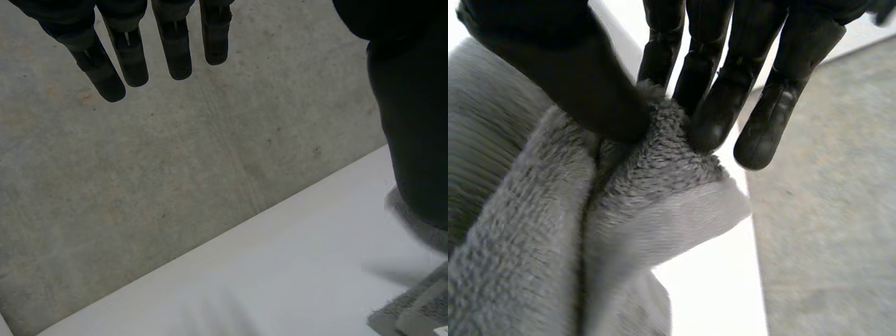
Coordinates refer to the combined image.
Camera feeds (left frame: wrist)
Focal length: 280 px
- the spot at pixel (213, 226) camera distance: 66.2 cm
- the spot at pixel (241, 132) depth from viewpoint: 68.3 cm
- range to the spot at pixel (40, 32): 57.3 cm
